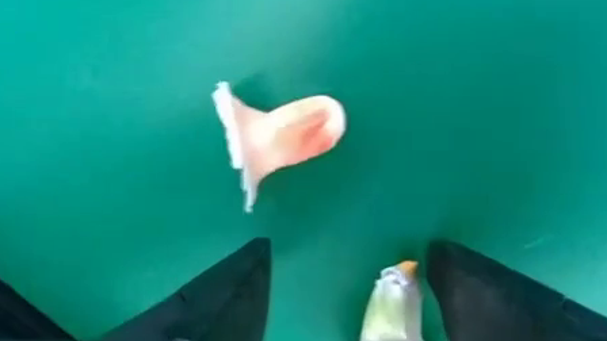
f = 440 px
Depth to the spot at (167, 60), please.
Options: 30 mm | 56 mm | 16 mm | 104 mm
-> 104 mm
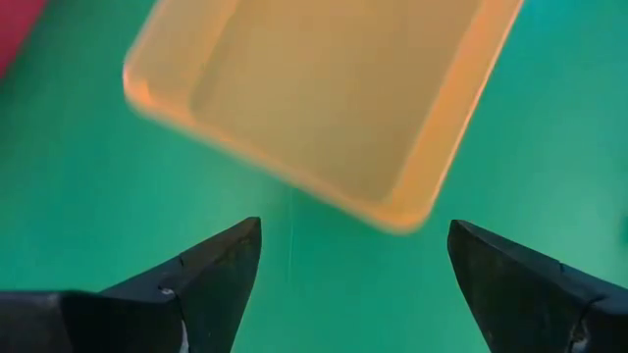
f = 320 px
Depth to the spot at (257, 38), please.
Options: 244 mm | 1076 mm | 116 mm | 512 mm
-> 244 mm
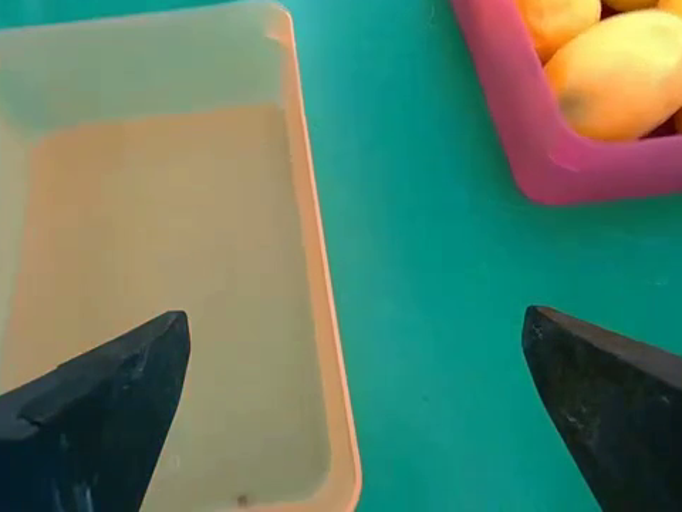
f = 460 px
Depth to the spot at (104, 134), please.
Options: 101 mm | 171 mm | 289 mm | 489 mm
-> 289 mm
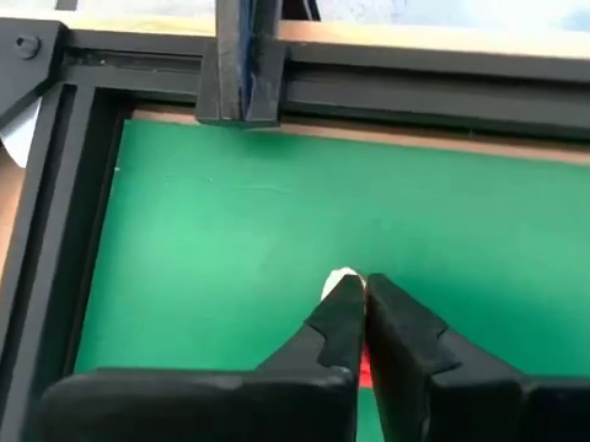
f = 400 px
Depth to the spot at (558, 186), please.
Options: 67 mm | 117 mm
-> 117 mm
